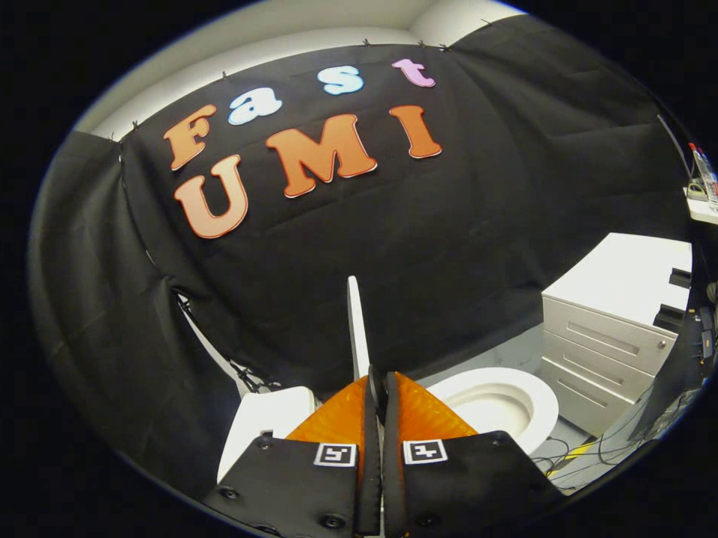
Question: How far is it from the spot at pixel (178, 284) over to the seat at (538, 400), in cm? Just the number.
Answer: 136.0

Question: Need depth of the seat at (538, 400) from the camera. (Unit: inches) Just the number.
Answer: 14.3

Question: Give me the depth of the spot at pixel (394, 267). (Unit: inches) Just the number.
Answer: 40.3

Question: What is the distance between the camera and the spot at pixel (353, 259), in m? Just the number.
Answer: 0.995

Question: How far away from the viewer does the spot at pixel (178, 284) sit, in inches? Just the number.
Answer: 35.0

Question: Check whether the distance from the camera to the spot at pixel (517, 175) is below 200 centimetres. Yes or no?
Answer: Yes

